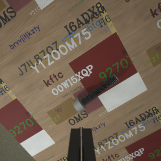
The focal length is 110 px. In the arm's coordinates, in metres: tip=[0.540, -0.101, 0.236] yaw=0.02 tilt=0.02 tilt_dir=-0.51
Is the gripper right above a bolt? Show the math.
Bolt: pixel (83, 102)
Spot straight below the gripper: (79, 81)
Offset right in the image ≈ 0.007 m
Offset up in the image ≈ -0.046 m
Image right, in the arm's axes = (cos(yaw), sin(yaw)) = (cos(0.02), sin(0.02)) = (1.000, 0.020)
Image up, in the arm's axes = (-sin(yaw), cos(yaw)) = (-0.020, 1.000)
Move = offset right × image right + offset up × image up = 0.007 × (1.000, 0.020) + (-0.046) × (-0.020, 1.000) = (0.008, -0.046) m
Goal = tip + move = (0.540, -0.101) + (0.008, -0.046) = (0.548, -0.147) m
Distance to move = √(0.008² + (-0.046)²) = 0.047 m
Lined up (within 0.02 m)? 0.047 ≥ 0.02, so no
